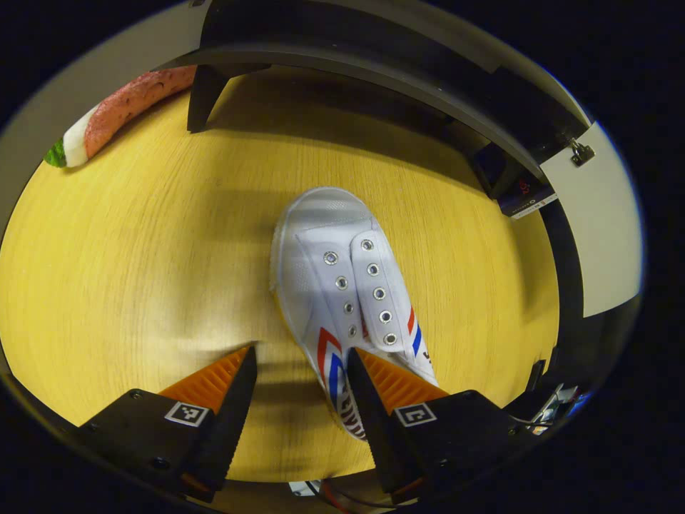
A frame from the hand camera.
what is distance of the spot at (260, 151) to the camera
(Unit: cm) The camera is 18.7 centimeters from the spot at (260, 151).
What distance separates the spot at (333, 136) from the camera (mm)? The depth is 223 millimeters.
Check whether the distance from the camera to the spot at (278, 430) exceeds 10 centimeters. yes
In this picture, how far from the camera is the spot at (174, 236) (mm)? Depth: 140 millimeters.
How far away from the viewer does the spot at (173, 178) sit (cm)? Maybe 15.0 centimeters.
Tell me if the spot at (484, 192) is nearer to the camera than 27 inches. yes
